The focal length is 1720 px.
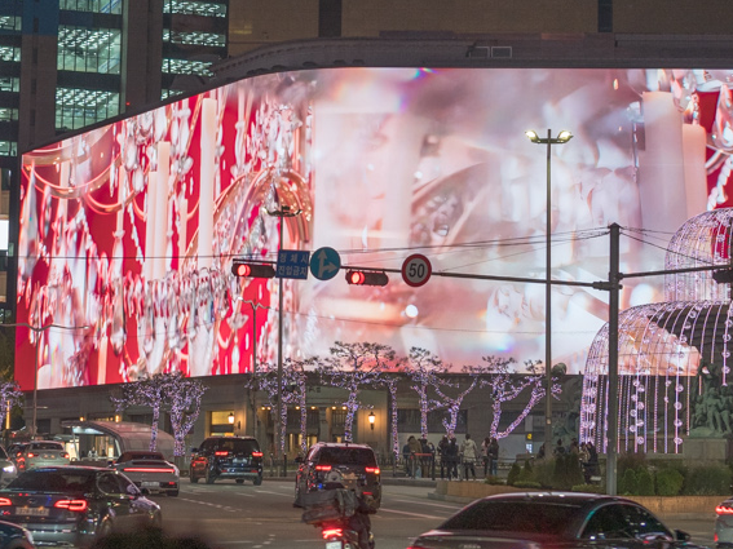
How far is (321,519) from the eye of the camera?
2522 cm

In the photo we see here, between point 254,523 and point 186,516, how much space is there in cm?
268

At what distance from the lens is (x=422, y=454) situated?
7820cm

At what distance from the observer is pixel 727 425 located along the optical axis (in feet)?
189

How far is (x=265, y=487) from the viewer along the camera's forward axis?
6727 cm

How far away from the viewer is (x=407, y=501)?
5320cm

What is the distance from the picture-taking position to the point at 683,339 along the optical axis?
6061cm

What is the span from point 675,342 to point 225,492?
20.2 metres

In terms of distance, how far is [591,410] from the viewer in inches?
2866

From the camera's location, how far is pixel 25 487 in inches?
1155

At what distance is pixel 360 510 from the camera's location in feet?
82.2

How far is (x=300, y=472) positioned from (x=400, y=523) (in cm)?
908

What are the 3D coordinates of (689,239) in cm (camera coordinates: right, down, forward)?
(1223, -133, 6535)

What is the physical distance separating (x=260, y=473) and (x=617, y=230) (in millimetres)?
29404

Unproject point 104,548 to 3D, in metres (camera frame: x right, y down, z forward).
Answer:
(-0.43, 0.44, 2.80)

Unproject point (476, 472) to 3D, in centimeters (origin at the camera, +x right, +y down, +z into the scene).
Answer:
(466, 839, 7354)

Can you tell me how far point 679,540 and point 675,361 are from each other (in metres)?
55.2

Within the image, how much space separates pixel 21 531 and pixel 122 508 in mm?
8608
